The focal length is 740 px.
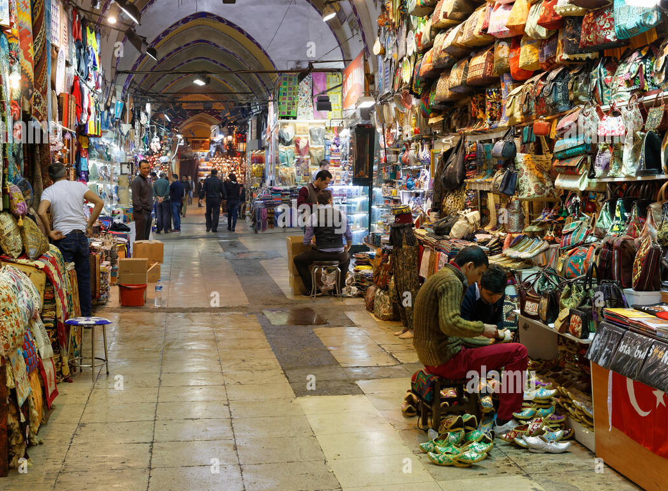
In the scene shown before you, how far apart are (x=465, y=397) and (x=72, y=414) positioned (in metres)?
2.25

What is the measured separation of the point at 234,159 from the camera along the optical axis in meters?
37.2

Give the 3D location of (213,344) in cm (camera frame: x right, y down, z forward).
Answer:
(-101, 83, 612)

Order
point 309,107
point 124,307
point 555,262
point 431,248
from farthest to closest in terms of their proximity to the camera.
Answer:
point 309,107 > point 124,307 > point 431,248 > point 555,262

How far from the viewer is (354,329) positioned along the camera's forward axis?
6797 mm

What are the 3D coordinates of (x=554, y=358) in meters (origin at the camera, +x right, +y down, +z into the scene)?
(1.49, 0.76, 5.02)

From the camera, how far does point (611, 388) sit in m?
3.43

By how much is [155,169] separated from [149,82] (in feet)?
14.2

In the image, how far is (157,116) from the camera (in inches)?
1409

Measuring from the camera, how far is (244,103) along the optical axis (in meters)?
29.7

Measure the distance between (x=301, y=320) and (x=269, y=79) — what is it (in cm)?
1602

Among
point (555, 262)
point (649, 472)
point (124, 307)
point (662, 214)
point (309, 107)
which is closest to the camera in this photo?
point (649, 472)

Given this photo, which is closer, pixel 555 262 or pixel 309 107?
pixel 555 262

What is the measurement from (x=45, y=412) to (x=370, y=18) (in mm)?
8472

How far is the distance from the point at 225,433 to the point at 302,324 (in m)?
3.07

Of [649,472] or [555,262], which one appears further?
[555,262]

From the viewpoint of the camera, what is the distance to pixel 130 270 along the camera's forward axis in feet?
25.3

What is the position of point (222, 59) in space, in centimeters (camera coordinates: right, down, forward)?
(-397, -661, 2612)

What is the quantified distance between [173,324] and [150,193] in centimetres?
576

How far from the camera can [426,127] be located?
8.05 meters

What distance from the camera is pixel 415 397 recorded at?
14.3 ft

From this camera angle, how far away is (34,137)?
19.9ft

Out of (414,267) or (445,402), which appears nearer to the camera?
(445,402)
